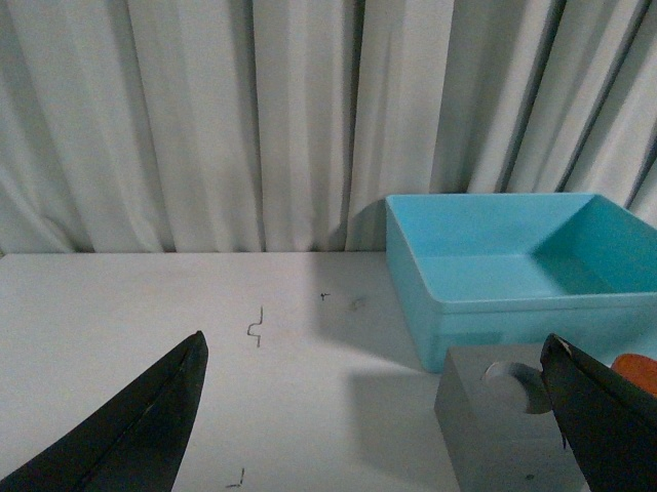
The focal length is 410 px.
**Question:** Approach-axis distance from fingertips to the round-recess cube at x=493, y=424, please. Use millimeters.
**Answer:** Approx. 104 millimeters.

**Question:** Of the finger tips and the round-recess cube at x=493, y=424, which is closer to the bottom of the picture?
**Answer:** The round-recess cube at x=493, y=424.

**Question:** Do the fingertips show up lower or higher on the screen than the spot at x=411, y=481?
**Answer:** Higher.

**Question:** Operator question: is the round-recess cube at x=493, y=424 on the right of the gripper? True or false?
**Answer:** True.

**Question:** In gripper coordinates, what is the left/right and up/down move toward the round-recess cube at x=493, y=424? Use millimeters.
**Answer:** Right 104 millimeters; down 172 millimeters.

